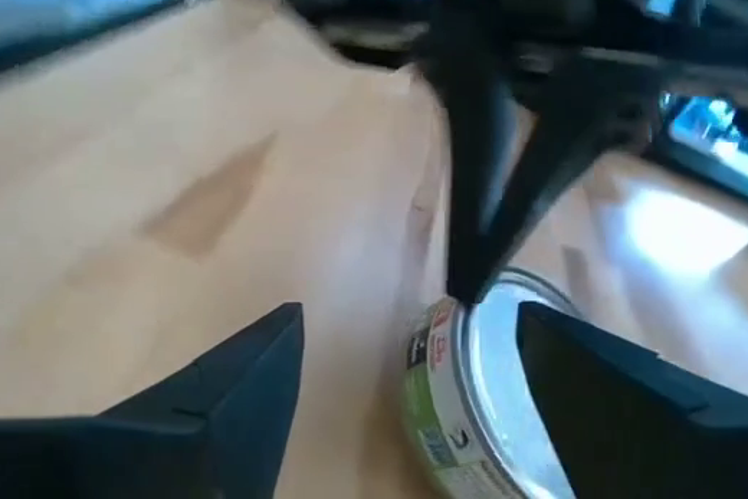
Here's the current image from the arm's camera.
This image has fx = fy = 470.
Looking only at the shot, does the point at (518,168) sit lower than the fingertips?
no
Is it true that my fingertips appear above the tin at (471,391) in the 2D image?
yes
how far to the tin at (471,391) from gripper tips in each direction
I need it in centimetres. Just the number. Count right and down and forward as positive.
(1.7, 3.2, 1.4)
